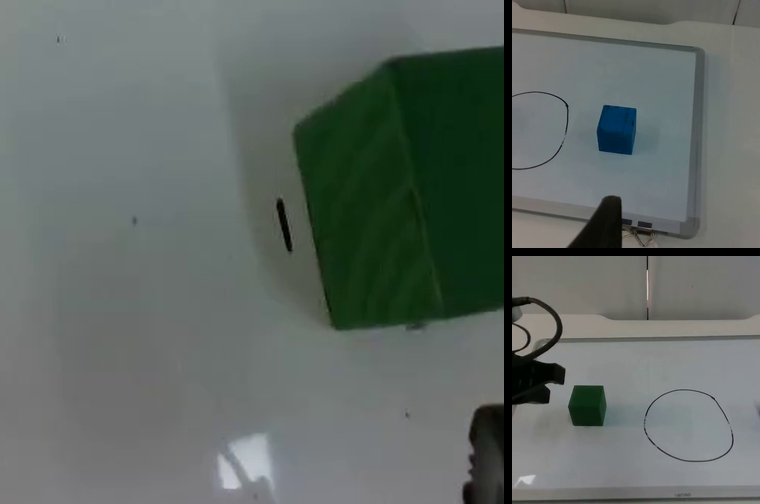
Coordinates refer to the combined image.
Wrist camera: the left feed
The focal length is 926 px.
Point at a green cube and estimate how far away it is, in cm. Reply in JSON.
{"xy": [474, 183], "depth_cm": 17.6}
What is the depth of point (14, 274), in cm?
20.7
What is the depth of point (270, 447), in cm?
21.3
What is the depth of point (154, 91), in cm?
22.4
